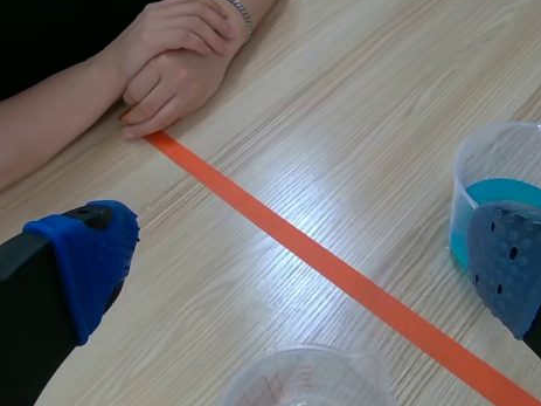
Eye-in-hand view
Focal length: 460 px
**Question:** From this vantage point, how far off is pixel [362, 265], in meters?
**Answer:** 0.361 m

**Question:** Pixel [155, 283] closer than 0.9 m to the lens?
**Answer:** Yep

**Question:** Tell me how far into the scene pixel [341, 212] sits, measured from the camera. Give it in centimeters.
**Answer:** 39.4 cm

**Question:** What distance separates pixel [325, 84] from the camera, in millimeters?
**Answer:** 497 mm

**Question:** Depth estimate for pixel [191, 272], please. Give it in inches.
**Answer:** 14.9 in

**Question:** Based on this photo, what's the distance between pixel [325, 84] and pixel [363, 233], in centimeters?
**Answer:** 19.4 cm

